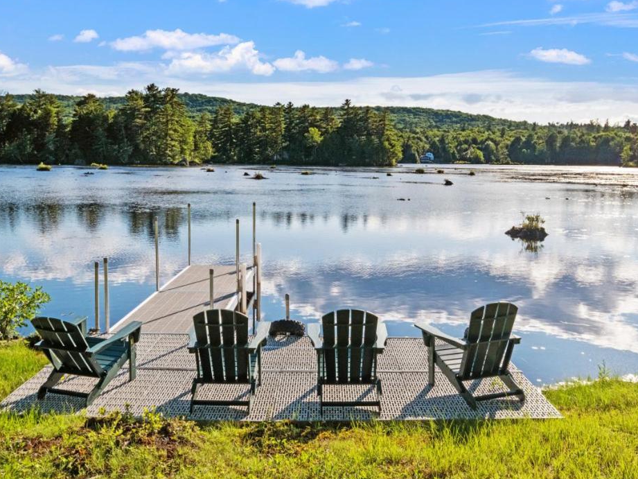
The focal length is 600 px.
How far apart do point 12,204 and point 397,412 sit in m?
34.9

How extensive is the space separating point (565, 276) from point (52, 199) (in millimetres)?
32187

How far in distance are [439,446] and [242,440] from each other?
1.67m

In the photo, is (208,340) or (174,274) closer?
(208,340)

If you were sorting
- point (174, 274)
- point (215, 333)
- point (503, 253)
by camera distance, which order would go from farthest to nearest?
point (503, 253) > point (174, 274) > point (215, 333)

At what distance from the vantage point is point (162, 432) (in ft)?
16.9

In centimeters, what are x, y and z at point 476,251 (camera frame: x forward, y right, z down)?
(2204, 576, 43)

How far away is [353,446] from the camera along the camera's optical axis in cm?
504

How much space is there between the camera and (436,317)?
12.5m

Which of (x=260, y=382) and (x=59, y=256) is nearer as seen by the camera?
(x=260, y=382)

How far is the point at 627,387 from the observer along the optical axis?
7.42 m

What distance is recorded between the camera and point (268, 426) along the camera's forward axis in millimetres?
5549

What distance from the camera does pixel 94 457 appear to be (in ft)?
15.2

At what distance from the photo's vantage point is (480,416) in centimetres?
581

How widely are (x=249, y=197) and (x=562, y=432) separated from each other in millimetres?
39704

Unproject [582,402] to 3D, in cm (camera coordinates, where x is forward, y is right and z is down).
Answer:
(665, 288, 178)

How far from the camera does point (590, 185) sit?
64504 mm

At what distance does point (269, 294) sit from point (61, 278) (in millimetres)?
5656

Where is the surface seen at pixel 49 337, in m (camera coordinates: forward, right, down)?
(5.93, -2.67, 0.97)

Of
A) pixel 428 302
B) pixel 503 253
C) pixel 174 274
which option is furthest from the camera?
pixel 503 253

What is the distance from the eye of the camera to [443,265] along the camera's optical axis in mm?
18981

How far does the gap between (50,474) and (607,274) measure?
55.2 ft

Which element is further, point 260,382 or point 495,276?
point 495,276
